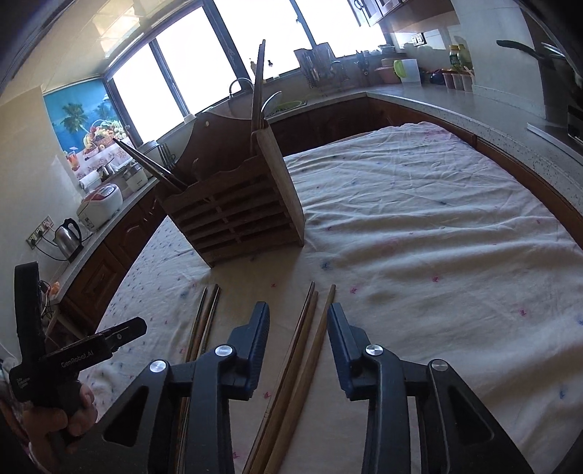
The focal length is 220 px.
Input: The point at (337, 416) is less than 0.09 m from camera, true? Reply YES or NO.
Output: NO
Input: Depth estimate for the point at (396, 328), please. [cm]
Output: The camera is 15.0 cm from the point at (396, 328).
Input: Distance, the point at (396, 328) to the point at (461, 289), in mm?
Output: The distance is about 67 mm.
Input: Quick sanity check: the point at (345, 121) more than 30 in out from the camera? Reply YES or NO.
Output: YES
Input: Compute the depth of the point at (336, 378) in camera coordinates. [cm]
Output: About 14.0 cm from the camera.
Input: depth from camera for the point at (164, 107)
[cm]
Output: 159.0 cm, roughly.
